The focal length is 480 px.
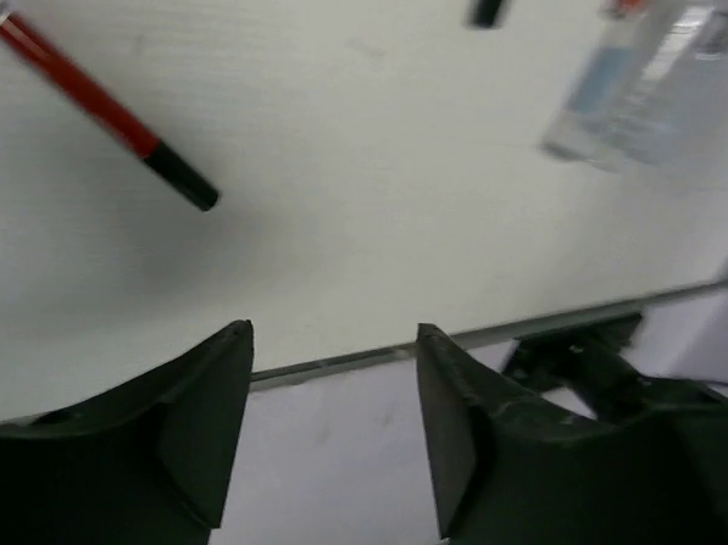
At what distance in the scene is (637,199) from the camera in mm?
410

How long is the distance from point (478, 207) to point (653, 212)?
0.211m

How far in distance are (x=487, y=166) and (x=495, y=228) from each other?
5.7 centimetres

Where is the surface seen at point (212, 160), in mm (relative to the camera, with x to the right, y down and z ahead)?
(-72, -53, 225)

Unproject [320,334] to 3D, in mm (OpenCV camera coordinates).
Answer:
(-31, 43, 332)

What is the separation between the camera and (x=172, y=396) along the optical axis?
8.5 cm

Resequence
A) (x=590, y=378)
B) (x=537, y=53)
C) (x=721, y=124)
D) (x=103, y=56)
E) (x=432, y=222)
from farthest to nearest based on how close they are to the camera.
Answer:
(x=590, y=378), (x=721, y=124), (x=432, y=222), (x=537, y=53), (x=103, y=56)

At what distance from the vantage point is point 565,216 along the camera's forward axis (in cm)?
37.8

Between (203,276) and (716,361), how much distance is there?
0.716m

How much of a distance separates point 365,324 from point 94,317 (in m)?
0.176

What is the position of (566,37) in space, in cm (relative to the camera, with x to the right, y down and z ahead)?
(11.5, -13.4, 27.5)

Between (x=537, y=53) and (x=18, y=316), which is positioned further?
(x=537, y=53)

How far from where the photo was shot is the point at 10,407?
0.254 m

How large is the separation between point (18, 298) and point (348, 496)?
0.383 metres

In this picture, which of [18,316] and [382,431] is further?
[382,431]

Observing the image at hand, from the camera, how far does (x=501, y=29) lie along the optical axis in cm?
25.3

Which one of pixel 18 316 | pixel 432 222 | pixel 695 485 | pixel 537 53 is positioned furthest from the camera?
pixel 432 222

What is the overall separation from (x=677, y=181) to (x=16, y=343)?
1.639 feet

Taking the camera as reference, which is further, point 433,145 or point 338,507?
point 338,507

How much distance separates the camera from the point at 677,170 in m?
0.411

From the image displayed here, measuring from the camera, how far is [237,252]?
26.1 centimetres

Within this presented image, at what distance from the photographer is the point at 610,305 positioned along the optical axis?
0.512 m

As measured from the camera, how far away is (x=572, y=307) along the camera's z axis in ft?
1.565
